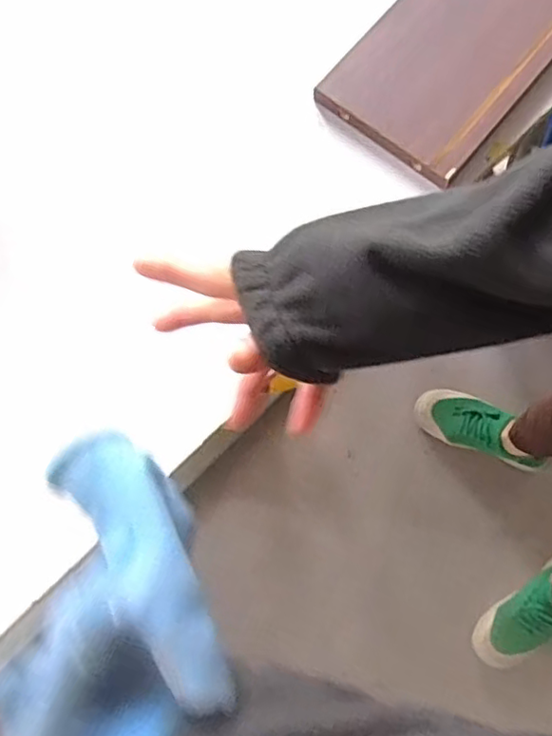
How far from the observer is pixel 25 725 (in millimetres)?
344

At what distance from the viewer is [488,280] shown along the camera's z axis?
311mm

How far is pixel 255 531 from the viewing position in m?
1.181

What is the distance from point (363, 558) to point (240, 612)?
0.820 feet

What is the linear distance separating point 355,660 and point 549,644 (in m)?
0.337

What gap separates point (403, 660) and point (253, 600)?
0.285m

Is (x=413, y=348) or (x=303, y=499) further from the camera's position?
(x=303, y=499)

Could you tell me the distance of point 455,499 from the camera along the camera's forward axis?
123.5 cm

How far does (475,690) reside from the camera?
111.0 cm

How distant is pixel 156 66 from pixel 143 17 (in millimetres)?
55

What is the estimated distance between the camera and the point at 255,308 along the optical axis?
0.317 meters

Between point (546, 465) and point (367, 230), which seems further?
point (546, 465)

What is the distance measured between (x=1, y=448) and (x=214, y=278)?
1.304ft

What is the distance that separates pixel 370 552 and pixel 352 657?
0.603ft

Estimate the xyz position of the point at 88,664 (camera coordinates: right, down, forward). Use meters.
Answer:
(-0.084, 0.133, 0.294)

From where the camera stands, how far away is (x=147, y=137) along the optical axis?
734mm

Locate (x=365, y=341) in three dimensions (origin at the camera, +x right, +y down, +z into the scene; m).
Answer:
(0.045, -0.014, 0.318)

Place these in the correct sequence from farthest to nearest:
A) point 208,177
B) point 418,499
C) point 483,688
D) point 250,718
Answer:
point 418,499 > point 483,688 > point 208,177 > point 250,718

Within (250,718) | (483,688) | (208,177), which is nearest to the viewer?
(250,718)

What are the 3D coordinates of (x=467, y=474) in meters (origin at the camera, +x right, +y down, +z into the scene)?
(0.377, 0.207, 1.239)

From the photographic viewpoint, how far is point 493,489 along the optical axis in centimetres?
123.1

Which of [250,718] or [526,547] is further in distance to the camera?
[526,547]

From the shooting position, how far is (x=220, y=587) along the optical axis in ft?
3.696
